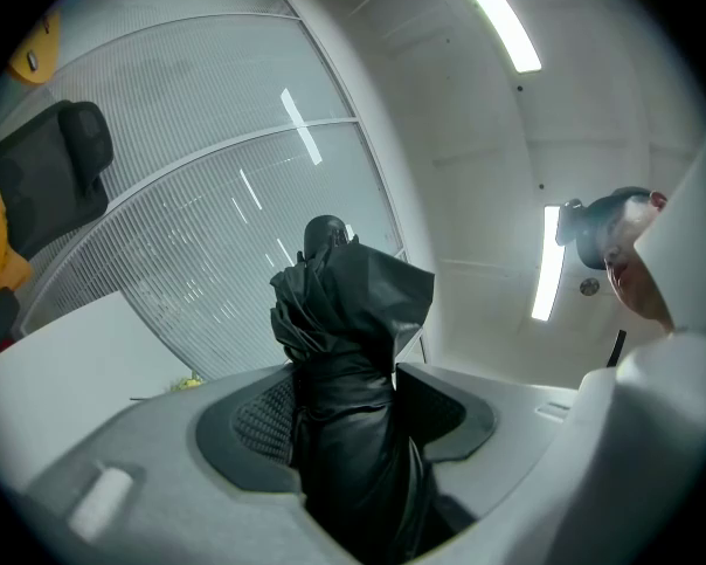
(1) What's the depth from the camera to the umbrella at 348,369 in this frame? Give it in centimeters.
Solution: 8.2 cm
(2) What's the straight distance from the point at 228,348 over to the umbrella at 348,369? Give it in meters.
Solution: 0.917 m
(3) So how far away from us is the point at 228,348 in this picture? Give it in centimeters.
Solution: 71.9 cm
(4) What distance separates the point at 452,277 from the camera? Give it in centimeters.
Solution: 225.6 cm
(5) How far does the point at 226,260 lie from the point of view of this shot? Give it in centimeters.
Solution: 67.8 cm
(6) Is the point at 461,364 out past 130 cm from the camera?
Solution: yes
